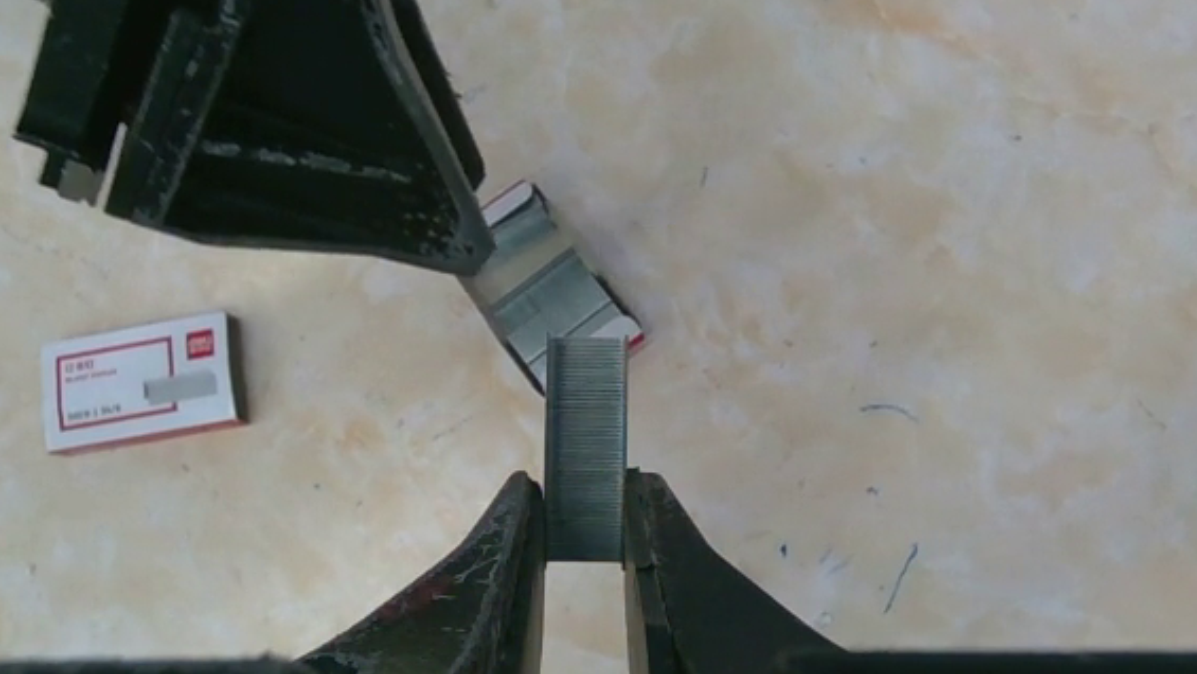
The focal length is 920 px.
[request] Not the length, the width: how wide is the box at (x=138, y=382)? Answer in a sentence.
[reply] My estimate is 3.9 cm.
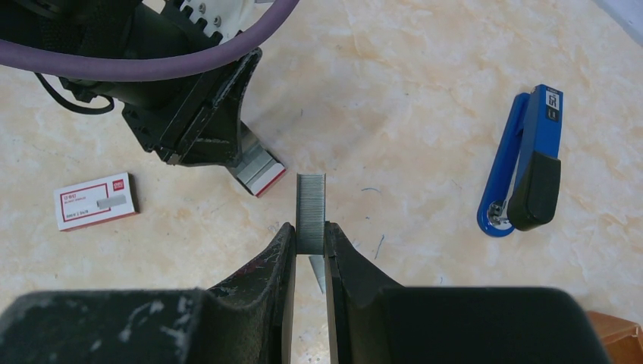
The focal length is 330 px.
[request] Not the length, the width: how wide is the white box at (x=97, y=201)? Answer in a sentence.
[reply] My estimate is 4.0 cm.
